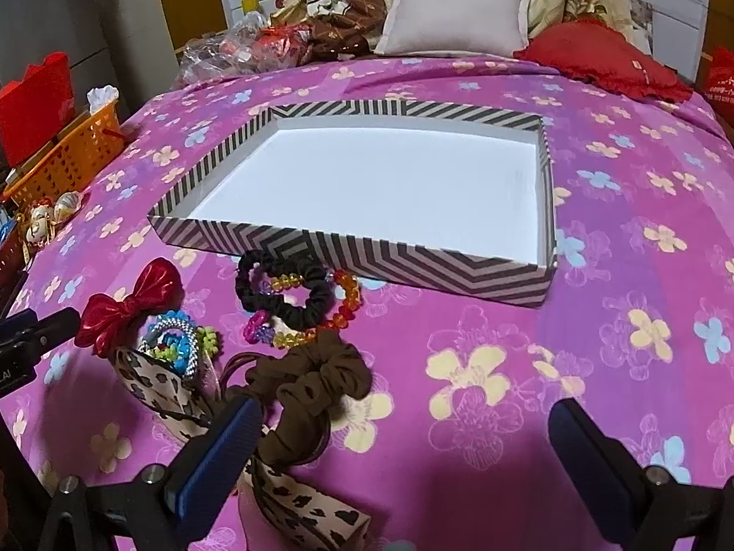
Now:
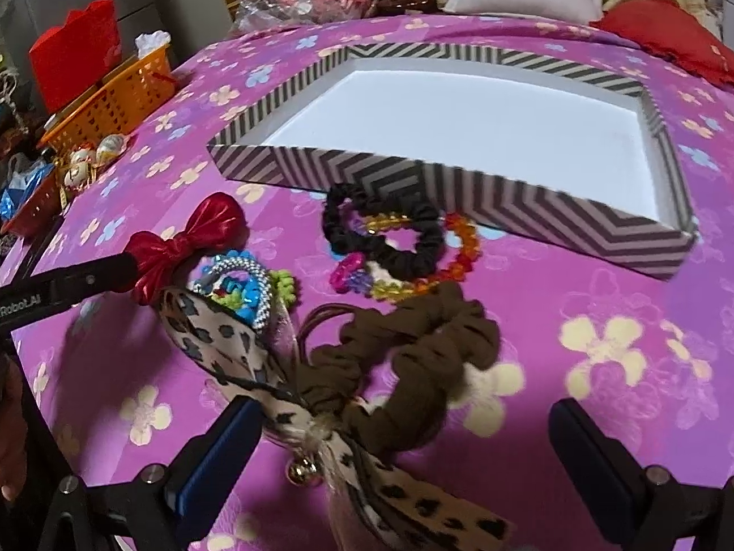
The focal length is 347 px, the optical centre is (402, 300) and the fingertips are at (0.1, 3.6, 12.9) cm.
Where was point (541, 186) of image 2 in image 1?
[401, 243]
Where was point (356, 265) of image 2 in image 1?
[261, 320]
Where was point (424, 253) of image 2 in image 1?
[312, 308]
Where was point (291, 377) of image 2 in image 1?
[213, 411]
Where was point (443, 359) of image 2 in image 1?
[312, 393]
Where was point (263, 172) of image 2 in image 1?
[193, 239]
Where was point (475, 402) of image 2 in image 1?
[352, 425]
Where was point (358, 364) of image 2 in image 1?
[259, 399]
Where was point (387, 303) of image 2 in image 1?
[284, 350]
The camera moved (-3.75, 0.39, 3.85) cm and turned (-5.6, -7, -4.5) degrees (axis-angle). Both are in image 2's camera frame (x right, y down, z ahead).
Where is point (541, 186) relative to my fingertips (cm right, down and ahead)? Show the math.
Match in image 1: (401, 243)
Lens distortion: too large to triangulate
Estimated depth ≈ 14.0 cm
Right of the camera ≈ 6.2 cm
Down from the camera ≈ -5.1 cm
From the fingertips = (right, down, depth) - fingertips = (6.2, -5.1, 14.0) - (0.1, 3.6, 12.9) = (6.1, -8.7, 1.1) cm
Between the fingers? no
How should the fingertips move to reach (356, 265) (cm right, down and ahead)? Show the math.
Match in image 1: (261, 320)
Lens distortion: too large to triangulate
Estimated depth ≈ 16.4 cm
Right of the camera = (x - centre x) × depth / focal length = (356 - 402) × 16.4 / 347 = -2.2 cm
Down from the camera = (y - centre y) × depth / focal length = (265 - 300) × 16.4 / 347 = -1.7 cm
From the fingertips = (right, down, depth) - fingertips = (-2.2, -1.7, 16.4) - (0.1, 3.6, 12.9) = (-2.3, -5.3, 3.5) cm
Between the fingers? no
